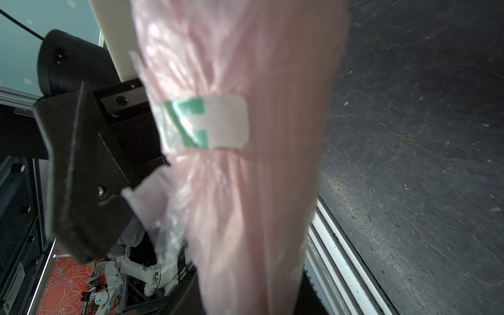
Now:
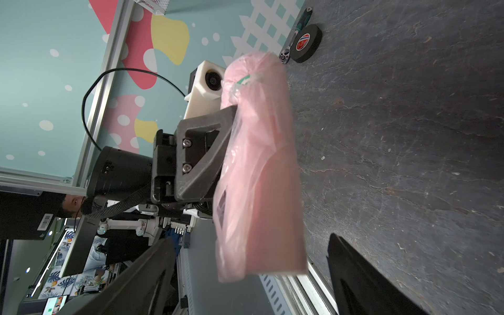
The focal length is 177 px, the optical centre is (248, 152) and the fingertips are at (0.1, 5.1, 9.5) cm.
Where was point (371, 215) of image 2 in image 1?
[384, 160]
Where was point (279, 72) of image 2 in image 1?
out of view
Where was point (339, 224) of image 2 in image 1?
[351, 166]
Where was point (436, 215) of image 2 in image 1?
[450, 162]
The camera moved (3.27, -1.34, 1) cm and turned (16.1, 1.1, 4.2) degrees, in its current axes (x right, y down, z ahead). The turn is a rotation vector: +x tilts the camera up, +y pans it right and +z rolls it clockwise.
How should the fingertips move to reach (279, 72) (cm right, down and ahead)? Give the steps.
Same point in image 1: out of view, so can't triangulate
Estimated depth ≈ 10.9 cm
Right of the camera ≈ 2.0 cm
Down from the camera ≈ -4.6 cm
From the fingertips = (right, down, depth) − fingertips = (2.0, -4.6, 10.9) − (0.1, 5.1, 9.5) = (1.9, -9.7, 1.4) cm
Is that point where the fingertips would close? no
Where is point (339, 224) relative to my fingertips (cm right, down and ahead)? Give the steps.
Same point in image 1: (351, 166)
Lens distortion: small
Corrected for the turn = (351, 166) rotated by (-16.1, -1.1, -4.2) degrees = (355, 210)
Parallax in x = 355 − 339 = 16 px
Pixels from centre = 355 − 248 = 107 px
Depth = (focal length × move right − pixels from centre × move ahead) / parallax = (177 × 3.27 − 107 × 1) / 16 = (578.79 − 107) / 16 = 471.79 / 16 = 29.5 cm
Right of the camera ≈ 15.4 cm
Down from the camera ≈ 11.2 cm
From the fingertips = (right, down, depth) − fingertips = (15.4, 11.2, 29.5) − (0.1, 5.1, 9.5) = (15.3, 6.1, 20.0) cm
Is that point where the fingertips would close? no
